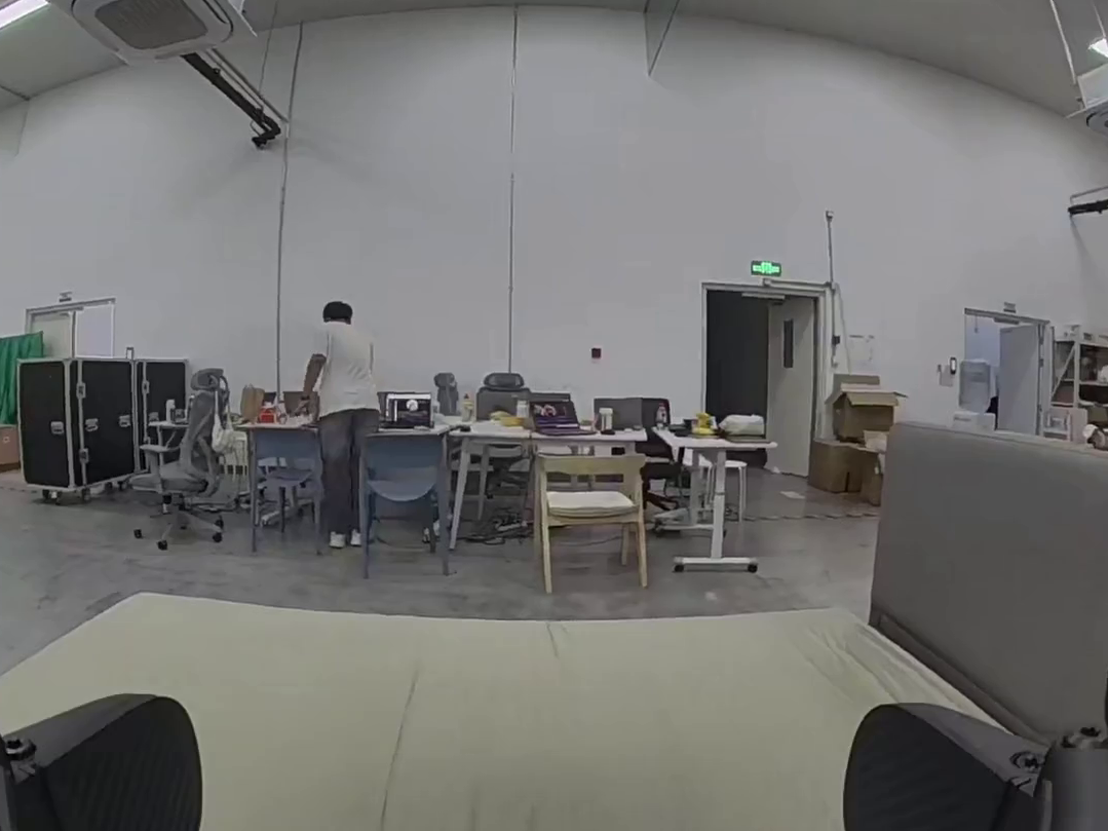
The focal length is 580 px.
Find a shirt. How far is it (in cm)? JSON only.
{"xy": [346, 382], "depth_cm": 353.4}
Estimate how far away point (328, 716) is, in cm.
92.2
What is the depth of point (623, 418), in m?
3.788
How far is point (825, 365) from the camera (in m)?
6.040
